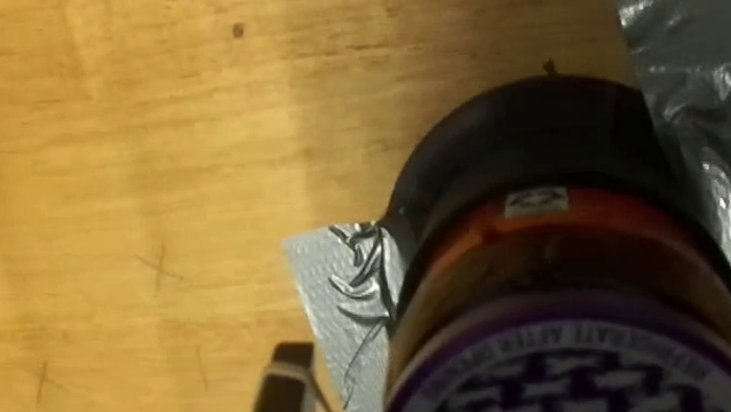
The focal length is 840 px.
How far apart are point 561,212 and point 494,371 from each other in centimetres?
4.8

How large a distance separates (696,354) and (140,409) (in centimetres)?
22.4

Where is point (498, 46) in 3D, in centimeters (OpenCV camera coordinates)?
(3.9, -4.6, 24.7)

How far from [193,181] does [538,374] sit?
16.3 cm

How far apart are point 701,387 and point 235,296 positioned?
17.9cm

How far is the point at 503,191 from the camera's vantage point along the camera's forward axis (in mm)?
197

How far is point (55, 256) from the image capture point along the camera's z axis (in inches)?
11.59

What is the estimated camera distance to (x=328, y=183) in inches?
10.56

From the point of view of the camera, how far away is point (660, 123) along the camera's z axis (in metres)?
0.240

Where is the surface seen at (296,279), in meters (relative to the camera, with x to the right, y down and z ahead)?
(-0.023, 0.025, 0.279)

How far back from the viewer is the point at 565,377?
0.468 feet

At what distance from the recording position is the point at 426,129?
0.845ft

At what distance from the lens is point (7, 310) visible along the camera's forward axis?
304 millimetres

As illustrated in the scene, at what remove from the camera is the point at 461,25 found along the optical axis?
0.810 ft

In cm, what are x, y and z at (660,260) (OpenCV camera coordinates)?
(5.7, 1.1, 16.1)

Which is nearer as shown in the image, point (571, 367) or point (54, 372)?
point (571, 367)

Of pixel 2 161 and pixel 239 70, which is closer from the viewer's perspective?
pixel 239 70

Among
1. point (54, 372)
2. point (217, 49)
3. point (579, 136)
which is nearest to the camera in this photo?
point (579, 136)

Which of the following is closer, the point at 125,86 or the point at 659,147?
the point at 659,147

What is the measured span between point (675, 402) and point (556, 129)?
106 millimetres

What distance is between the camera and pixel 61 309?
0.985 ft

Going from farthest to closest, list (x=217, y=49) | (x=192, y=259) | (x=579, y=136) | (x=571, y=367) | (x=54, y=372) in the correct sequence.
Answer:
1. (x=54, y=372)
2. (x=192, y=259)
3. (x=217, y=49)
4. (x=579, y=136)
5. (x=571, y=367)

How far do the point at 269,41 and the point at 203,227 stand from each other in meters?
0.066
